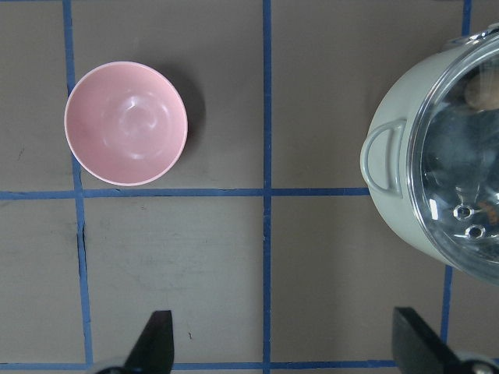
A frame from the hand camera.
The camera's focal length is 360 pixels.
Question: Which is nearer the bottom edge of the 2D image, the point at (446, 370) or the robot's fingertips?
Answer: The point at (446, 370).

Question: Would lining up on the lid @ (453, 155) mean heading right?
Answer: Yes.

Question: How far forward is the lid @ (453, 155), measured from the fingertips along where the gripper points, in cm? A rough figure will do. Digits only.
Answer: 26

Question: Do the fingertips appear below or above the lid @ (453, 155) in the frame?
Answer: Below.

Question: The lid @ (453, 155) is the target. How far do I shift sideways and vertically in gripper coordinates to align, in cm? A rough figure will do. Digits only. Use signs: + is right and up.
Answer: [22, 7]

